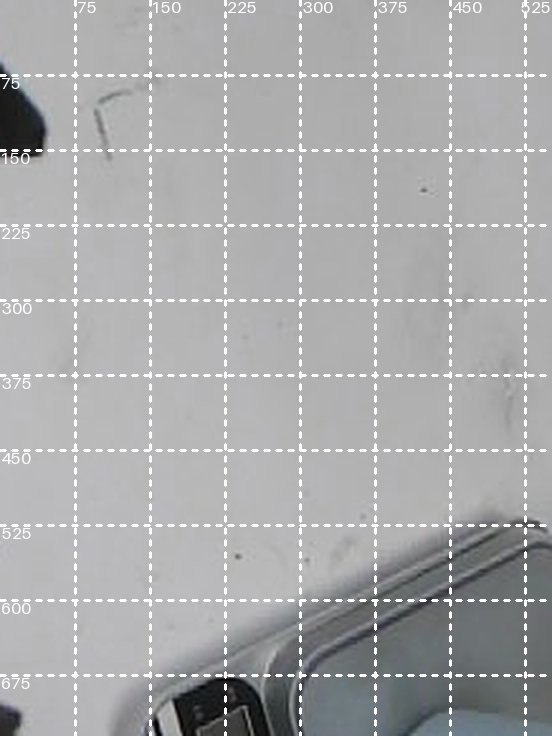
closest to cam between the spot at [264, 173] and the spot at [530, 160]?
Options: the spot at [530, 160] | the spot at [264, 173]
the spot at [264, 173]
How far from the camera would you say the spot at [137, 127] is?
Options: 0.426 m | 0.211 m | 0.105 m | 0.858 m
0.426 m
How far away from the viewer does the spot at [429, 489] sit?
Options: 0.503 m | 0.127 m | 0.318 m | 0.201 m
0.503 m
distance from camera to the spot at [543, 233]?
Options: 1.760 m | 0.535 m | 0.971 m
0.535 m
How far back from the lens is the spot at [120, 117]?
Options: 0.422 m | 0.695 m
0.422 m
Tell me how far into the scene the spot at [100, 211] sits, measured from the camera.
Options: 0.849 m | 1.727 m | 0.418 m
0.418 m
